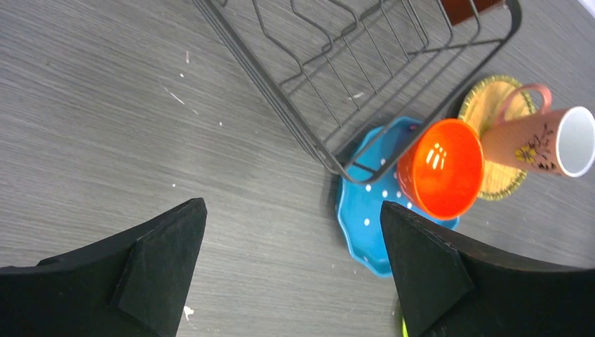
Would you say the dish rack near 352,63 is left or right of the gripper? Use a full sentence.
Horizontally, the dish rack near 352,63 is offset from the gripper to the right.
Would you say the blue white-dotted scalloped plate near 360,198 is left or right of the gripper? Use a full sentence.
Horizontally, the blue white-dotted scalloped plate near 360,198 is offset from the gripper to the right.
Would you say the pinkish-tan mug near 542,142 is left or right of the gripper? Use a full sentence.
Horizontally, the pinkish-tan mug near 542,142 is offset from the gripper to the right.
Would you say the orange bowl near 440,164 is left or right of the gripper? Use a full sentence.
Horizontally, the orange bowl near 440,164 is offset from the gripper to the right.
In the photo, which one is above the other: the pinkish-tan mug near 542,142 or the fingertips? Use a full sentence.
The pinkish-tan mug near 542,142 appears above the fingertips in the photo.
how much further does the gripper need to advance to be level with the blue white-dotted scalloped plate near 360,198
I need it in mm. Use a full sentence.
Only counting the approach direction, the blue white-dotted scalloped plate near 360,198 is forward of the fingertip plane by 123 millimetres.
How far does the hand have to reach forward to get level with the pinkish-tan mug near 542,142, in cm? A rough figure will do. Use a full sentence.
Depth-wise, along the approach, the pinkish-tan mug near 542,142 lies in front of the fingers by 17 centimetres.
